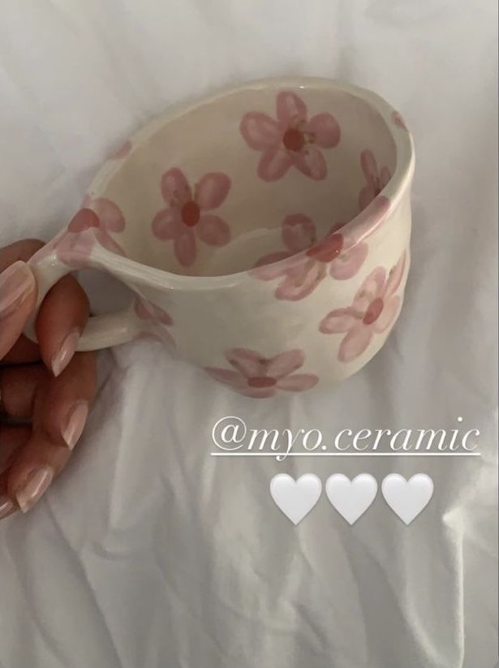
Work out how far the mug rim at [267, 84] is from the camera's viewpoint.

Around 42.1 centimeters.

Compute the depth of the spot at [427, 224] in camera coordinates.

Roughly 43.8 centimeters from the viewpoint.

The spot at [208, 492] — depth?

That's 41.3 centimeters.

